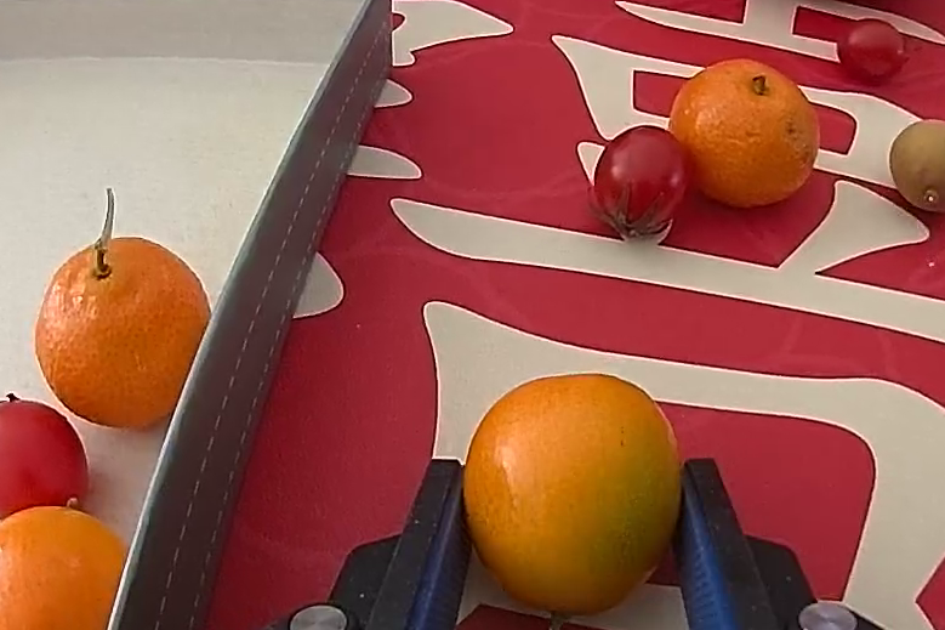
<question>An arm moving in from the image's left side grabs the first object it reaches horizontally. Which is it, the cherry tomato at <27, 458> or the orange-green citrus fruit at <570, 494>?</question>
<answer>the cherry tomato</answer>
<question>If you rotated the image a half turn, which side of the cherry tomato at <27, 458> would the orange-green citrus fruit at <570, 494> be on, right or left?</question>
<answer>left</answer>
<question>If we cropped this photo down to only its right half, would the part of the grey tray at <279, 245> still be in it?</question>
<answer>no</answer>
